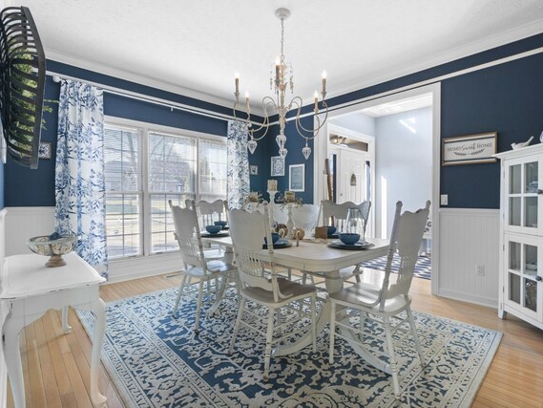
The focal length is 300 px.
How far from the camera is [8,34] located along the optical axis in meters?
1.59

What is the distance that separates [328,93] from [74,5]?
316 centimetres

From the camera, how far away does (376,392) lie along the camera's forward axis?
168 centimetres

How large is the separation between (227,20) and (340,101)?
220 cm

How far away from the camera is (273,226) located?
2.69 metres

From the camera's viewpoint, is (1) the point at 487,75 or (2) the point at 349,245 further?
(1) the point at 487,75

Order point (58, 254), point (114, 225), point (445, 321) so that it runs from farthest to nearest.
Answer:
point (114, 225), point (445, 321), point (58, 254)

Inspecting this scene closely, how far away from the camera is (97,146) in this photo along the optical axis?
12.1 ft

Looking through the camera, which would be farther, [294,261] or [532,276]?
[532,276]

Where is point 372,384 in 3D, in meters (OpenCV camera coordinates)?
(0.60, 1.07, 1.75)

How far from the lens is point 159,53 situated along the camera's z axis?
135 inches

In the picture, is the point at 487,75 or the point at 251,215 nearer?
the point at 251,215

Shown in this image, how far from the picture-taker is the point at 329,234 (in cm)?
271

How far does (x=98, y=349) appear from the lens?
5.29 ft

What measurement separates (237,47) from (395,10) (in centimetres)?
159

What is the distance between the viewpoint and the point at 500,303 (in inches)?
107

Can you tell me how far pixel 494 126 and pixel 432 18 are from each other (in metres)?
1.26

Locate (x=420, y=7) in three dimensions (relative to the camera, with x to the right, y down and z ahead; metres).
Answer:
(1.26, -1.67, 2.48)

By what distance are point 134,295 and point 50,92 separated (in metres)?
2.50

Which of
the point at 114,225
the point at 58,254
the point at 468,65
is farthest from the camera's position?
the point at 114,225

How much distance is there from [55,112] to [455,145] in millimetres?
4568

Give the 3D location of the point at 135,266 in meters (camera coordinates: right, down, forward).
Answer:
(-1.85, 0.85, 4.14)

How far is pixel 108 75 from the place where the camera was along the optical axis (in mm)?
3839
